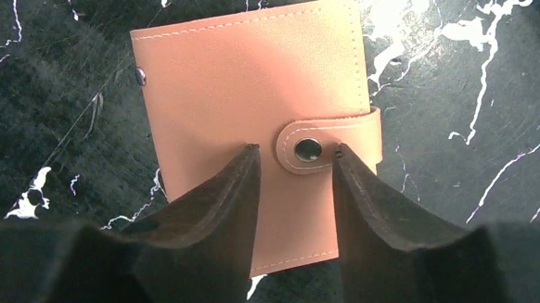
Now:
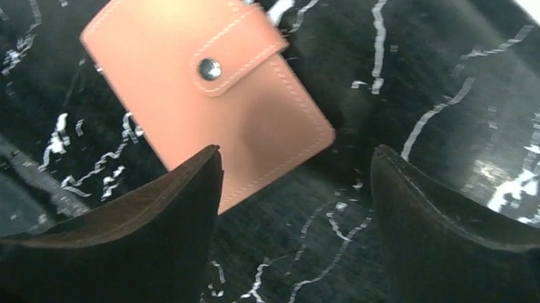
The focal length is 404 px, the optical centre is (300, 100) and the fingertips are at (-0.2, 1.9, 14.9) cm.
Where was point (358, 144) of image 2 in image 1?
[443, 191]
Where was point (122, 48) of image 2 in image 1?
[188, 79]
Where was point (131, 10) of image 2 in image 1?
[217, 43]
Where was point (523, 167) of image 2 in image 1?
out of view
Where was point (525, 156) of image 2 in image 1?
out of view
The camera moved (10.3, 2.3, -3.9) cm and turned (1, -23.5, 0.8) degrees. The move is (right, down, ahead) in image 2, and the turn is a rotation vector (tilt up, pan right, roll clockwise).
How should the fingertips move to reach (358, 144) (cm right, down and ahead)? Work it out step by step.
Match in image 1: (443, 191)
Lens distortion: small
Without the rotation = (443, 191) rotated by (-1, 23.5, -0.8) degrees = (680, 222)
Disparity in x = 680 - 358 = 322 px
Pixels from centre = 680 - 300 = 380 px
Depth = (focal length × move right - pixels from centre × move ahead) / disparity = (404 × 10.3 - 380 × (-3.9)) / 322 = (4161.2 - (-1482)) / 322 = 5643.2 / 322 = 17.5 cm
Right of the camera = (x - centre x) × depth / focal length = (358 - 300) × 17.5 / 404 = 2.5 cm
Down from the camera = (y - centre y) × depth / focal length = (144 - 100) × 17.5 / 404 = 1.9 cm
Offset = (right, down, depth) - fingertips = (2.5, 1.9, 17.5) - (-0.2, 1.9, 14.9) = (2.7, 0.0, 2.6) cm
Between the fingers? no
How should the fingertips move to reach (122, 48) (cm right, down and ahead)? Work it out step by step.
Match in image 1: (188, 79)
Lens distortion: small
Without the rotation = (188, 79) rotated by (-1, 23.5, -0.8) degrees = (357, 87)
Disparity in x = 357 - 122 = 235 px
Pixels from centre = 357 - 300 = 57 px
Depth = (focal length × move right - pixels from centre × move ahead) / disparity = (404 × 10.3 - 57 × (-3.9)) / 235 = (4161.2 - (-222.3)) / 235 = 4383.5 / 235 = 18.7 cm
Right of the camera = (x - centre x) × depth / focal length = (122 - 300) × 18.7 / 404 = -8.2 cm
Down from the camera = (y - centre y) × depth / focal length = (48 - 100) × 18.7 / 404 = -2.4 cm
Offset = (right, down, depth) - fingertips = (-8.2, -2.4, 18.7) - (-0.2, 1.9, 14.9) = (-8.0, -4.3, 3.8) cm
Between the fingers? no
